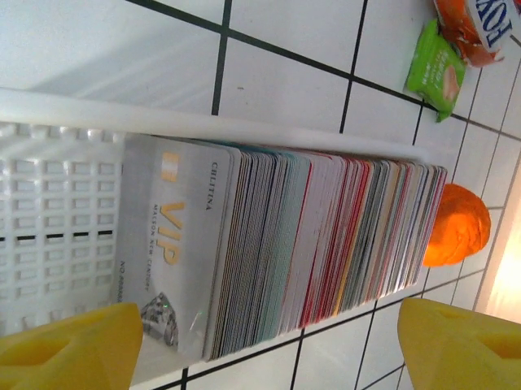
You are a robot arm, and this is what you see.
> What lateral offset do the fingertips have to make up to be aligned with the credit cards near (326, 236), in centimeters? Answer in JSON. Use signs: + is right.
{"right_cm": 3}
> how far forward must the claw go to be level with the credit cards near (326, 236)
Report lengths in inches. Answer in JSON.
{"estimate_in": 2}
